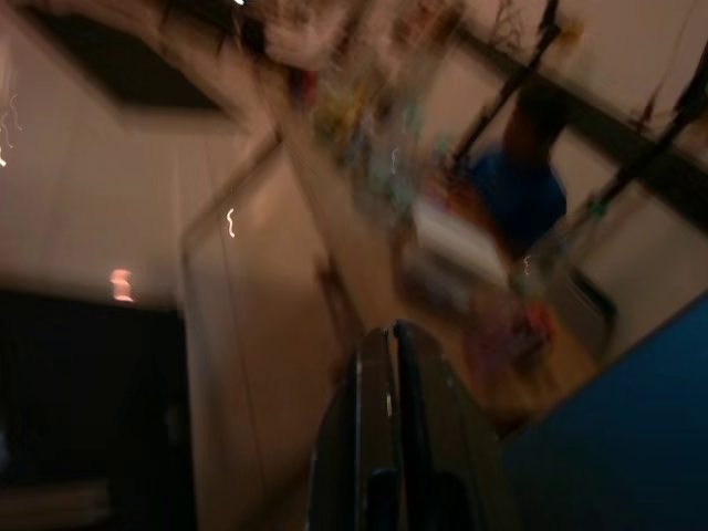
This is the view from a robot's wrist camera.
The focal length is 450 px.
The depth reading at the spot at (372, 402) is 8 centimeters.
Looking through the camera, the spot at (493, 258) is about 91 centimeters away.
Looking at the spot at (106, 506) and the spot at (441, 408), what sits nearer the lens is the spot at (441, 408).
